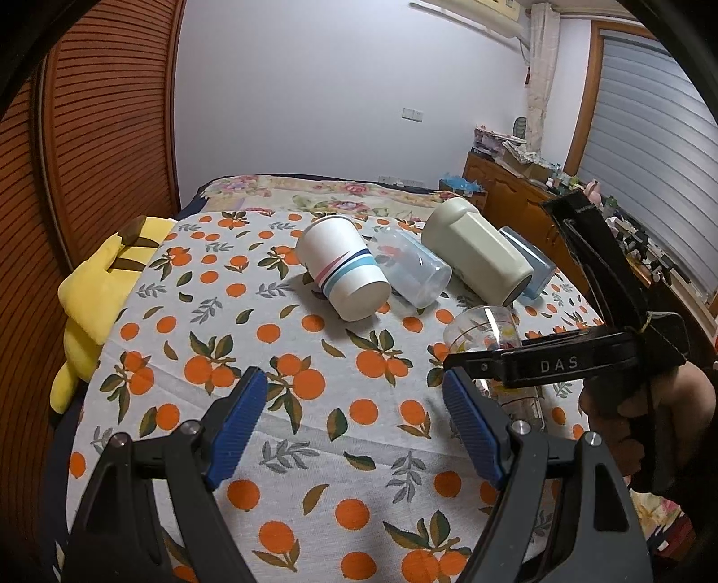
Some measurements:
How far does the wooden sideboard at pixel <516, 197> lie from the point of view of this shot? [metres] Roughly is fine. Reply in plain English.
Estimated at 1.6 m.
What distance is the orange-print cloth at pixel <251, 350> from the camera at? [metres] Roughly is fine. Reply in plain English.
0.2 m from the camera.
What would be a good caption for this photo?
Several cups and containers sit on a fruit-print cloth in a bedroom, with black grippers in the foreground.
From the camera, how far is pixel <533, 218>? [metres] Roughly is fine. Reply in plain English.
That's 1.5 m.
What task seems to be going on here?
Someone seems to be using hand-held grippers to handle the cups on the patterned cloth.
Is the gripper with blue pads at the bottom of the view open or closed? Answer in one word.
Open
